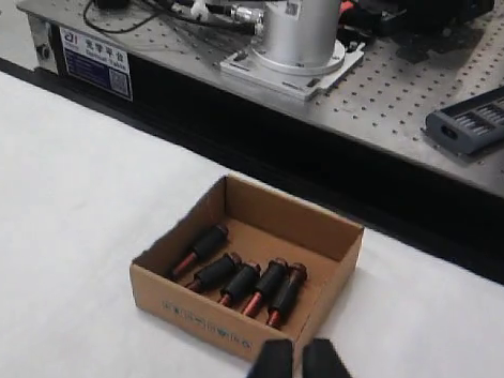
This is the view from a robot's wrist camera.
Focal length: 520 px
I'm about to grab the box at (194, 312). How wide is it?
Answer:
15.7 cm
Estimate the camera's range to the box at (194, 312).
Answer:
41.1 cm
